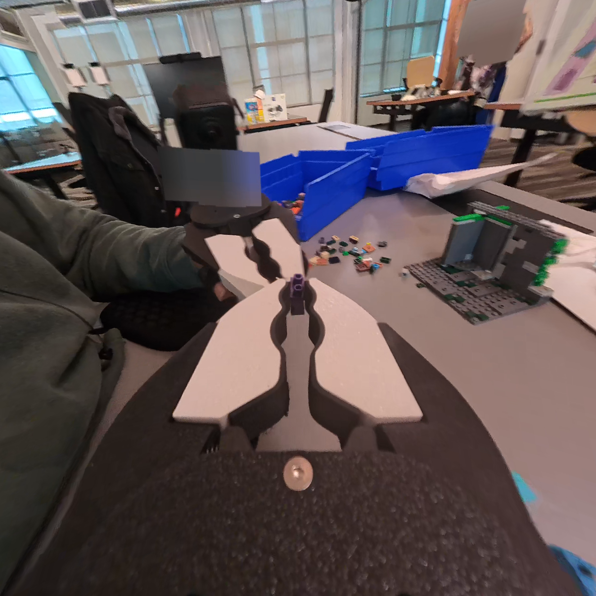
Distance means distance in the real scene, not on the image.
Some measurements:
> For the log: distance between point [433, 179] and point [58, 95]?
About 7429 mm apart.
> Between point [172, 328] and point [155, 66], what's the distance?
They're about 5932 mm apart.
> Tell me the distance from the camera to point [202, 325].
Maybe 295 mm.
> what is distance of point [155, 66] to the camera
About 4169 mm.
